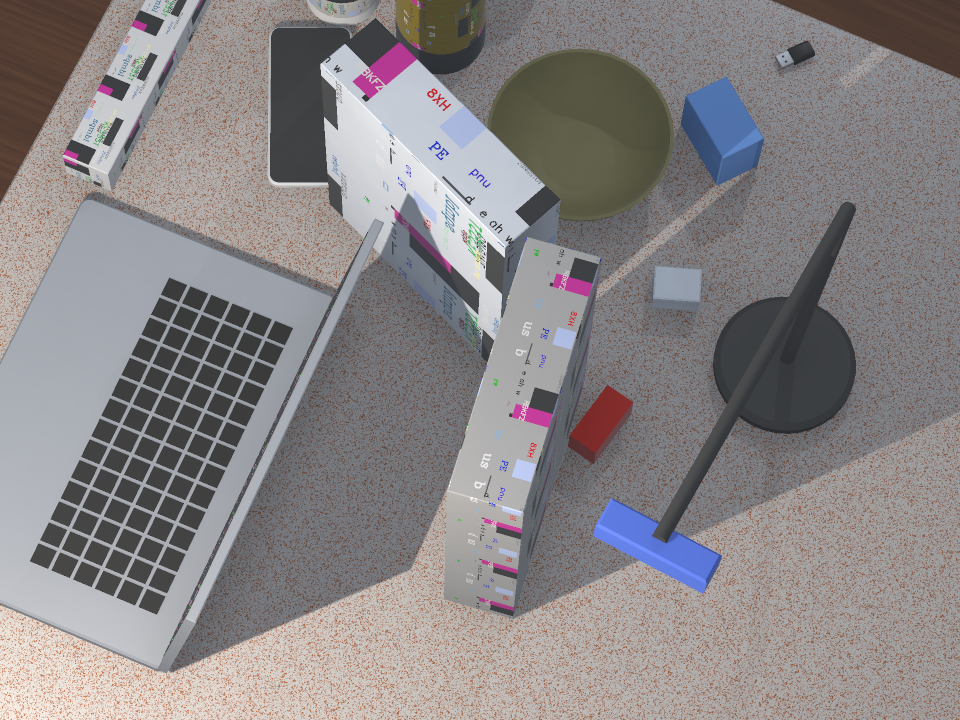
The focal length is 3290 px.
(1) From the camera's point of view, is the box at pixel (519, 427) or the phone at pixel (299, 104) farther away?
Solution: The phone
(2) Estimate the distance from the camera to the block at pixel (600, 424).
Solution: About 2.65 m
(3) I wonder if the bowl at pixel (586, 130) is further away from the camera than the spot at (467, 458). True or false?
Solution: True
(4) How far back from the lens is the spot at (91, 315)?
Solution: About 2.69 m
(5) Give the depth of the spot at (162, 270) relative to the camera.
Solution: About 2.70 m
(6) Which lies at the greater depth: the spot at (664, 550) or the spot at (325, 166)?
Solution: The spot at (325, 166)
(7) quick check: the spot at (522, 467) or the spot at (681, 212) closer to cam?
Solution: The spot at (522, 467)
